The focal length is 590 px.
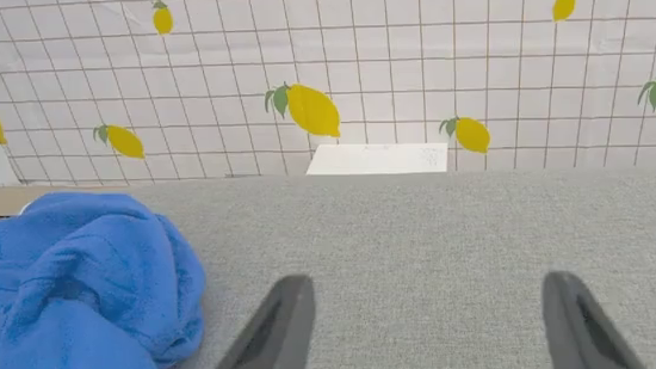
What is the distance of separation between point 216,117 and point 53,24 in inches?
10.68

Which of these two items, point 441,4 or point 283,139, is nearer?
point 441,4

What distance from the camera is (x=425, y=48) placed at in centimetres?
87.8

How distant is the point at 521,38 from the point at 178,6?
0.51 metres

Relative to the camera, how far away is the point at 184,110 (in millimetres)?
1009

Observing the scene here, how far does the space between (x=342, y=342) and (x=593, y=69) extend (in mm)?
718

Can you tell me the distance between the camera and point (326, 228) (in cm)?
39.1

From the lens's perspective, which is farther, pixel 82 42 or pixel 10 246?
pixel 82 42

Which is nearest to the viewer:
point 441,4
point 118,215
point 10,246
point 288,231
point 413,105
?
point 118,215

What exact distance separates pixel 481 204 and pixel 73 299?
0.26 m

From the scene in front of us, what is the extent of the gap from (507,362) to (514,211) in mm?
140

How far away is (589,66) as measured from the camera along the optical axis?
0.84 metres

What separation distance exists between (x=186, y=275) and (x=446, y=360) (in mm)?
139

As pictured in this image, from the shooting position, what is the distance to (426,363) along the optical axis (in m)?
0.27

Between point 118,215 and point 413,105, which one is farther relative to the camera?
point 413,105

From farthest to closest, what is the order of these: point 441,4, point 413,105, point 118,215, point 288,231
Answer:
point 413,105
point 441,4
point 288,231
point 118,215

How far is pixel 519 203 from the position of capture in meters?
0.39

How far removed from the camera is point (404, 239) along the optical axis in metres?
0.36

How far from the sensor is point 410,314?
0.30 meters

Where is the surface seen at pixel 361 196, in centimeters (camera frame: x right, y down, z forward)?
(2.5, 0.8, 42.5)

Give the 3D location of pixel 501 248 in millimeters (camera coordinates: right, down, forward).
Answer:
(104, 38, 340)

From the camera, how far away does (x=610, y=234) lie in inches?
13.31

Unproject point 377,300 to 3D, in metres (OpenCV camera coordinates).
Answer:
(0.027, 0.063, 0.316)
